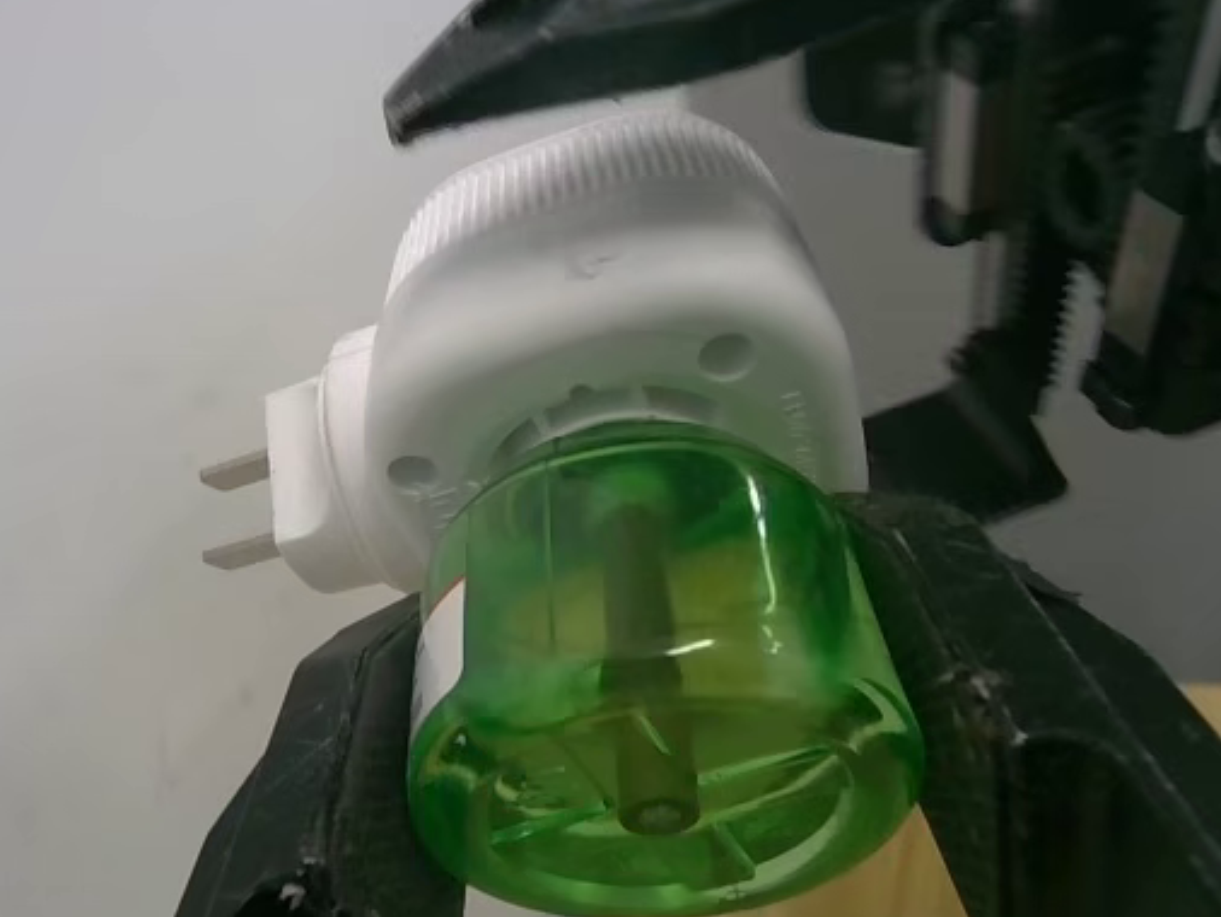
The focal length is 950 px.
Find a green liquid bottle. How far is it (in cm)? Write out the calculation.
Location: (664, 722)
Endpoints: (418, 670), (891, 670)
Apparent size = 891 − 418 = 473 px
True size ≈ 3.7 cm
Distance = focal length × true size ÷ apparent size = 950 × 3.7 ÷ 473 = 7.4 cm
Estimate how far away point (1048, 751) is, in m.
0.06
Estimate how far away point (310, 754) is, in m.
0.07
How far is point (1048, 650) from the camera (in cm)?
6.7
